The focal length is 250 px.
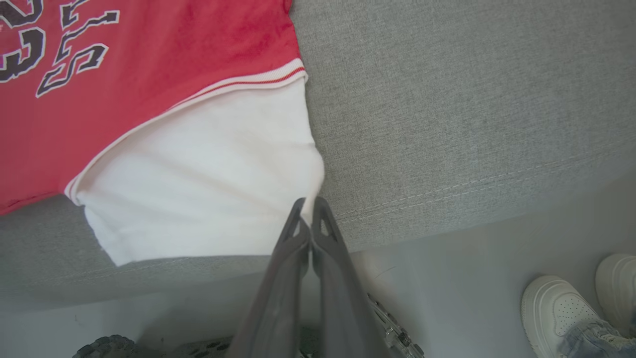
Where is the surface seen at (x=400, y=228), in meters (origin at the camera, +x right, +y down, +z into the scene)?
(0.060, 0.022, 0.178)

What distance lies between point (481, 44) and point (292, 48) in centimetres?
13.1

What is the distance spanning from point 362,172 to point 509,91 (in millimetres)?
115

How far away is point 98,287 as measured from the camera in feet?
0.649

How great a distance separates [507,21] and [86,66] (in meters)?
0.306

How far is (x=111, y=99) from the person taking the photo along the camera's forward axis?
16.8 centimetres

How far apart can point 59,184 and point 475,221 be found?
1.002ft

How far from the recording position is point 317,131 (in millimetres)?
169

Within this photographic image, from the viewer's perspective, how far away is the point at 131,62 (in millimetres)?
169

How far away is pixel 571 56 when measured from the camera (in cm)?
16.1

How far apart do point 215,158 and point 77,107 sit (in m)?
0.116

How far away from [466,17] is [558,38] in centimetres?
6.8

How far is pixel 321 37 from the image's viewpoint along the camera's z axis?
0.560 feet

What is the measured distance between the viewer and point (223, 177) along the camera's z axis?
0.540 ft

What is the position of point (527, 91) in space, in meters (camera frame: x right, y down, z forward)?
(0.144, -0.074, 0.163)

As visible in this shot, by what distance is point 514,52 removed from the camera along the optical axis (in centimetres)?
16.4

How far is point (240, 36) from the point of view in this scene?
170mm

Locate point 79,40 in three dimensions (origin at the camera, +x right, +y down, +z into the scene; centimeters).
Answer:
(-18.4, -12.2, 17.6)
